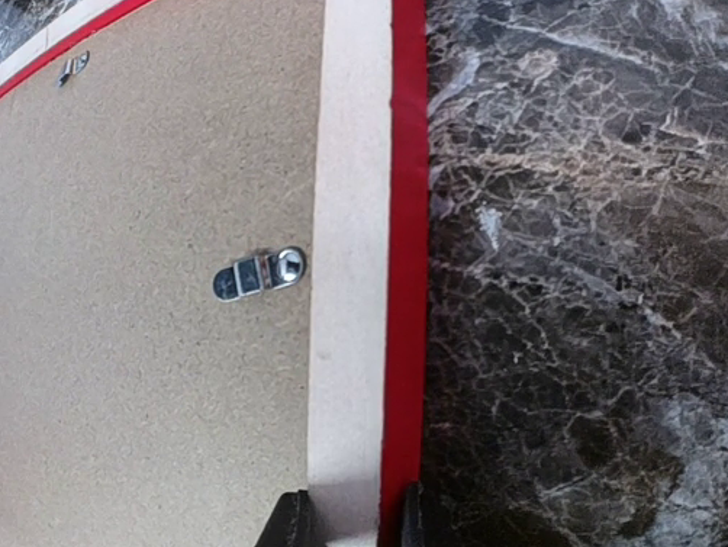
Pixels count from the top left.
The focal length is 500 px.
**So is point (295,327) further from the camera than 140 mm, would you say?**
No.

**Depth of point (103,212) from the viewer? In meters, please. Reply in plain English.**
The distance from the camera to point (103,212) is 0.145 m.

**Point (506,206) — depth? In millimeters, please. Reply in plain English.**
The camera sees point (506,206) at a depth of 97 mm.

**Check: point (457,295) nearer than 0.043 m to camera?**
No.

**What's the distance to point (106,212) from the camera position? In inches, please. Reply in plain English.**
Point (106,212) appears at a camera distance of 5.7 in.

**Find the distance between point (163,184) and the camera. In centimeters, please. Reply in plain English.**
Point (163,184) is at a depth of 13.2 cm.

